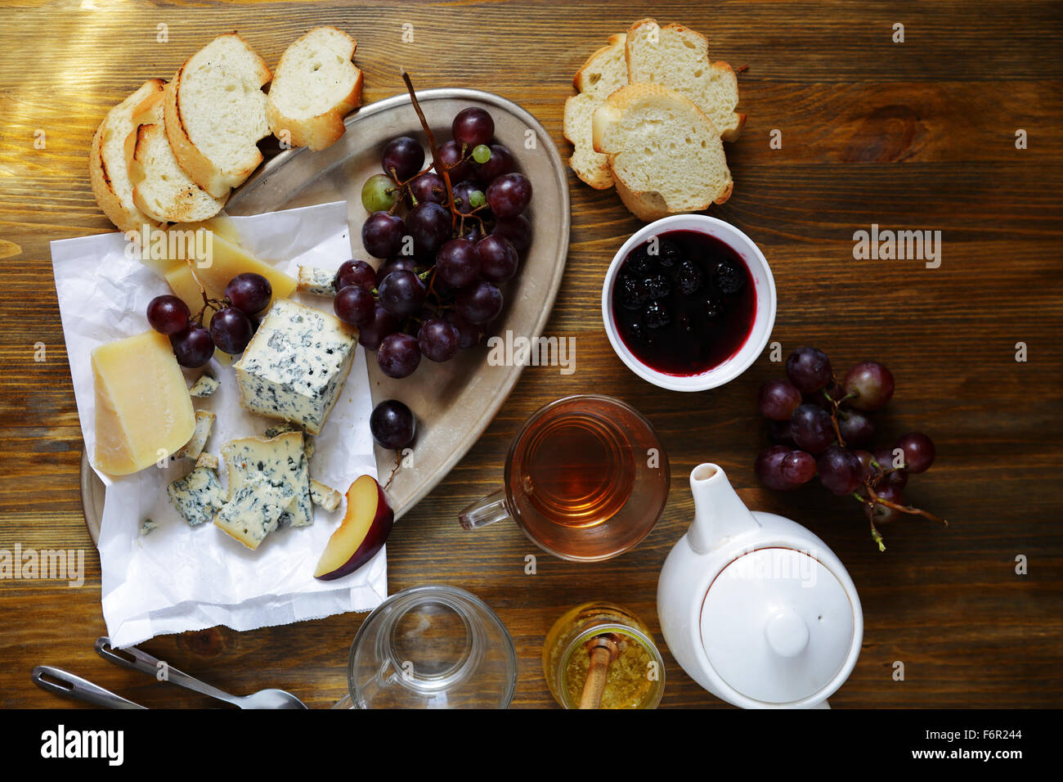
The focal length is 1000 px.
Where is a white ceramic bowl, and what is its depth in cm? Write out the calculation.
Position in the image: (759, 319)
Endpoints: (689, 389), (708, 217)
Apparent size = sqrt((708 - 689)**2 + (389 - 217)**2) = 173 px
Real size ~ 9.1 cm
Depth = focal length * real size / apparent size = 1000 * 9.1 / 173 = 52.6 cm
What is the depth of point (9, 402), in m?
0.566
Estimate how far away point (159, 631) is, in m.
0.543
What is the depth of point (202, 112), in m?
0.547
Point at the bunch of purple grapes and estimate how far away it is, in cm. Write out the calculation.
Position in the image: (437, 246)
Endpoints: (386, 374), (488, 114)
Apparent size = sqrt((488 - 386)**2 + (374 - 114)**2) = 279 px
Real size ~ 15.0 cm
Depth = focal length * real size / apparent size = 1000 * 15.0 / 279 = 53.8 cm
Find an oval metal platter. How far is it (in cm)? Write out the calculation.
Position in the image: (527, 294)
Endpoints: (396, 515), (468, 89)
Apparent size = sqrt((468 - 396)**2 + (515 - 89)**2) = 432 px
Real size ~ 23.8 cm
Depth = focal length * real size / apparent size = 1000 * 23.8 / 432 = 55.1 cm
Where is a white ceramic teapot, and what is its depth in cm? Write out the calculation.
Position in the image: (757, 604)
Endpoints: (691, 473), (827, 707)
Apparent size = sqrt((827 - 691)**2 + (707 - 473)**2) = 271 px
Real size ~ 12.8 cm
Depth = focal length * real size / apparent size = 1000 * 12.8 / 271 = 47.2 cm
